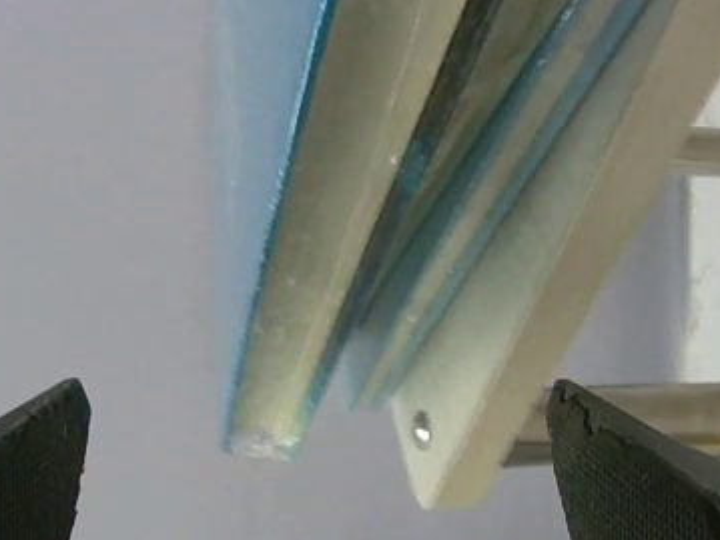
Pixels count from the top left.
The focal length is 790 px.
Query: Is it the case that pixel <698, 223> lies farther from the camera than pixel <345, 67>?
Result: Yes
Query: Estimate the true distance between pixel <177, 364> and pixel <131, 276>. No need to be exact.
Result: 0.08m
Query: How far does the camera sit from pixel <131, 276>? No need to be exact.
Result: 0.61m
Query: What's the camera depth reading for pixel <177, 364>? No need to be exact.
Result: 0.62m
